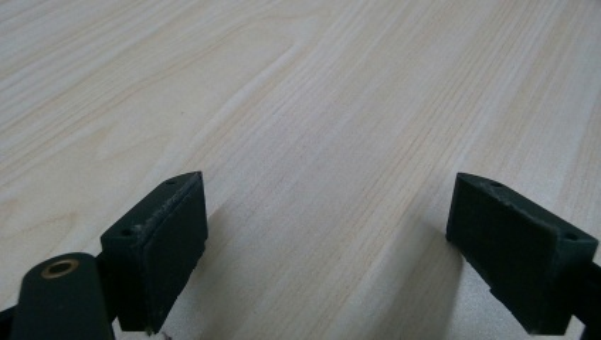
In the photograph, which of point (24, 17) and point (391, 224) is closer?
point (391, 224)

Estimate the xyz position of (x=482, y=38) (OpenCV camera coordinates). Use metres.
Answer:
(0.090, -0.065, 0.150)

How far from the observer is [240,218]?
106mm

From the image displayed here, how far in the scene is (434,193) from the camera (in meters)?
0.111

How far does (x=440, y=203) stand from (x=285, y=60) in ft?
0.297

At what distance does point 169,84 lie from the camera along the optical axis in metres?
0.135

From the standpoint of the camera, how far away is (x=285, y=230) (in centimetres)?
10.5

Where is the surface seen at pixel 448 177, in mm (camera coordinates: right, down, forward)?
(55, 3, 114)

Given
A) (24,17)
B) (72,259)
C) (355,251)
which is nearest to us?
(72,259)

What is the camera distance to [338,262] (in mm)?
100

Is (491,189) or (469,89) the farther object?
(469,89)

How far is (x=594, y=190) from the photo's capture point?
113 mm

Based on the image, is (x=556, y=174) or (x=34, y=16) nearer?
(x=556, y=174)

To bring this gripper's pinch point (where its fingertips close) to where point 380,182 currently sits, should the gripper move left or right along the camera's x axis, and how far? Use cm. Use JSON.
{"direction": "right", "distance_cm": 2.0}

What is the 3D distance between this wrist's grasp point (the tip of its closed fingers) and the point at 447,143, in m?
0.052

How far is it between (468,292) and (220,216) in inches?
3.32

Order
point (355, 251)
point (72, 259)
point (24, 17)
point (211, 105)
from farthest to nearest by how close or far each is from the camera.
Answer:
1. point (24, 17)
2. point (211, 105)
3. point (355, 251)
4. point (72, 259)

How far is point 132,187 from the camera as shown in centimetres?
11.2

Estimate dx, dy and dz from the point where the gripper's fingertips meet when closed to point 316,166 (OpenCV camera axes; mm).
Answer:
(-3, -9, 3)

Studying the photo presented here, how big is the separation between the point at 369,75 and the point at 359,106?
19mm

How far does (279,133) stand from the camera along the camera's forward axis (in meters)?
0.123

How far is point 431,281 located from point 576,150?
0.083 meters

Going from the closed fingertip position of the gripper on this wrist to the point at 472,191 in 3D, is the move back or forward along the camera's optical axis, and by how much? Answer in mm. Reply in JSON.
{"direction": "back", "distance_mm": 33}

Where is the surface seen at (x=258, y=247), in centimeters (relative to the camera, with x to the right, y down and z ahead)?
(-1.4, 2.6, 10.2)

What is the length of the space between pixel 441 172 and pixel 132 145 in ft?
0.392

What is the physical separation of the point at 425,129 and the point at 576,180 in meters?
0.057

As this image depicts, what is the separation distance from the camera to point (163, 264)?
2.63 inches
